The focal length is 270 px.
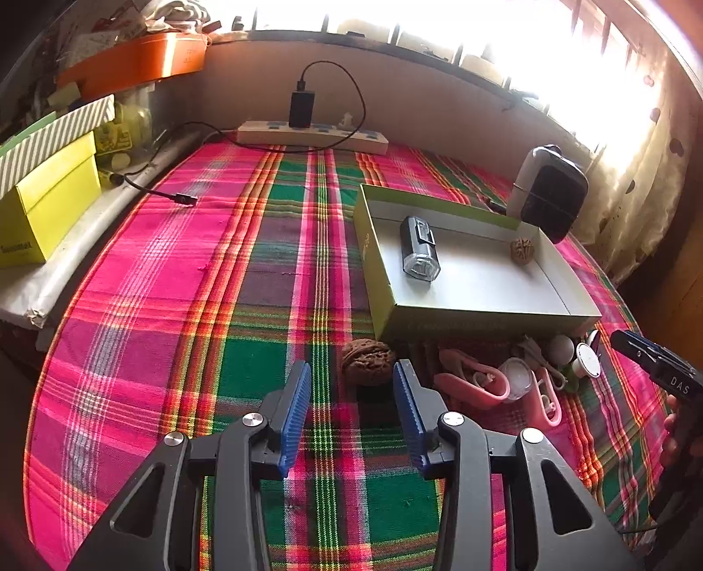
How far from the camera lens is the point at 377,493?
107 mm

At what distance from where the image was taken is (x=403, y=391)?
9.9 cm

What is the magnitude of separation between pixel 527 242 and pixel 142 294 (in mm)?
366

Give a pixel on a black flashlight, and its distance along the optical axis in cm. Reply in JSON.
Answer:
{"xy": [418, 254], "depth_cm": 19.8}

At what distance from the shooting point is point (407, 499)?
0.11 meters

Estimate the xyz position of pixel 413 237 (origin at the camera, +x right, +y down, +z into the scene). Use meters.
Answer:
(0.051, -0.050, 0.213)

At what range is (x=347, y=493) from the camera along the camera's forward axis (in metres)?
0.10

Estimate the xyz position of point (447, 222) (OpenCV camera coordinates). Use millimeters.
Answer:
(103, -82, 269)

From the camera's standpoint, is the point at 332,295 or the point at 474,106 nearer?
the point at 332,295

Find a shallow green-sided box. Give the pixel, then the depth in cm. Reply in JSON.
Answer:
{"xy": [439, 324], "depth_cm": 15.5}

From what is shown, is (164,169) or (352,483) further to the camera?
(164,169)

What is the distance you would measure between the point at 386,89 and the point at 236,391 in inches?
22.24

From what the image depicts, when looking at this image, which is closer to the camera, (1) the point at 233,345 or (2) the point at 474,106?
(1) the point at 233,345

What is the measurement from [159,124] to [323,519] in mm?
548

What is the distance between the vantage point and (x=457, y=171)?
0.47 m

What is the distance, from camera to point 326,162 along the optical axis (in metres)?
0.35

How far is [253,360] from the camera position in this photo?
14.3 cm

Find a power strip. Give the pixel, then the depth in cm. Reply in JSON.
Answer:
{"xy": [312, 133], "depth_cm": 37.6}

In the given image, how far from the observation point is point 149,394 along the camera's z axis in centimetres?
11.2

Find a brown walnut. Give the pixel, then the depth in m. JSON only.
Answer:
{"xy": [367, 363], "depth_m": 0.132}

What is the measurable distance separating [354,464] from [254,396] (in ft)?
0.20
